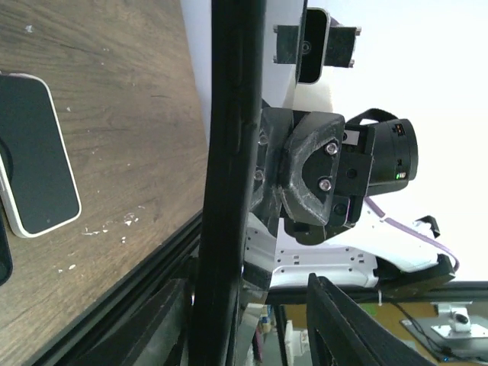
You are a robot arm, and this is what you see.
distance camera the phone at (40, 194)
Tell me briefly.
Somewhere near 0.288 meters.

Does the end effector need a leftward or rightward shift to align with the phone at (40, 194)? Tell me briefly.
Should be left.

